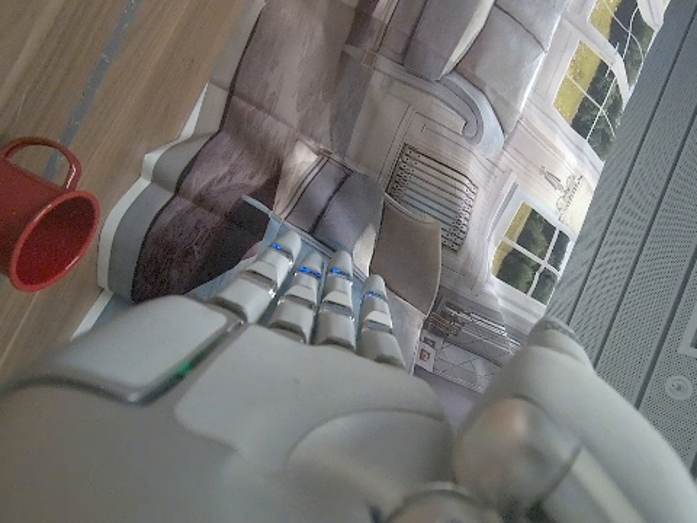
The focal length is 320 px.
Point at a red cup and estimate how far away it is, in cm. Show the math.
Position in the image: (13, 218)
Opposite edges: (14, 141), (14, 285)
Span in pixels = 285 - 141 = 144 px
Real span: about 11.8 cm
Distance = focal length * real span / span in pixels = 320 * 11.8 / 144 = 26.2 cm
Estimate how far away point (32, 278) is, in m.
0.280
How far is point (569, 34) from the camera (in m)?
0.698
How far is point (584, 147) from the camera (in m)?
0.751
